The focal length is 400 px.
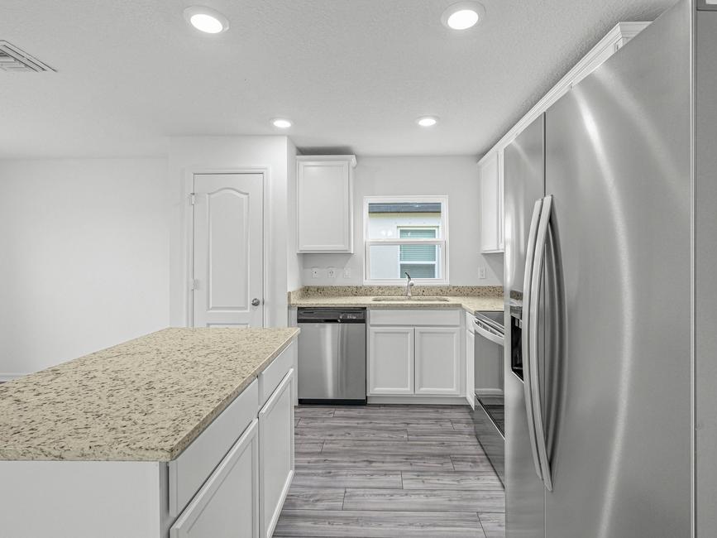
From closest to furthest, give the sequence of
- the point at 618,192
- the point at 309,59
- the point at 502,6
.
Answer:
1. the point at 618,192
2. the point at 502,6
3. the point at 309,59

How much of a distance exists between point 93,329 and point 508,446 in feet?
15.3

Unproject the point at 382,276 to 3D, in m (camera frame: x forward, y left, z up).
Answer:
(4.38, -0.27, -0.09)

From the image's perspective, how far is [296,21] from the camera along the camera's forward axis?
1873mm

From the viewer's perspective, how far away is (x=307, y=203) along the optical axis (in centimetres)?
394

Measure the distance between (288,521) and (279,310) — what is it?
185 cm

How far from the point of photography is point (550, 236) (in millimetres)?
1082

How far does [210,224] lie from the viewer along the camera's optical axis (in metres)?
3.60

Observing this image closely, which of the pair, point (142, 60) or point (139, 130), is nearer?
point (142, 60)

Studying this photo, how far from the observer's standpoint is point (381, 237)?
4.38m

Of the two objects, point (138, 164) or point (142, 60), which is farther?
point (138, 164)

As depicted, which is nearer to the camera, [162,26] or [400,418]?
[162,26]

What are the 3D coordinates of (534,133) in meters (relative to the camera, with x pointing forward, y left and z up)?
(1.22, -0.55, 0.42)

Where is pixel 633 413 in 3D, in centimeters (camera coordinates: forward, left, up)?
(77, -54, -28)

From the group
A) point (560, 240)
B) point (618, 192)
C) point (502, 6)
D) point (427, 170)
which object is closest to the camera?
point (618, 192)

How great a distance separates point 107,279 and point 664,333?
5121 millimetres

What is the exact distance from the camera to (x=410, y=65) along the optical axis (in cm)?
227

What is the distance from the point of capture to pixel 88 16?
1.86 metres

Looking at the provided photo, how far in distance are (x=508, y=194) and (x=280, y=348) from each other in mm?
1158

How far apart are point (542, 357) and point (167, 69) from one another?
2504 mm

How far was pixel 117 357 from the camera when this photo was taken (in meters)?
1.56

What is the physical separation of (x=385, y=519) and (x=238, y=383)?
1271 millimetres

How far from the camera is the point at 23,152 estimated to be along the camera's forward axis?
427 centimetres
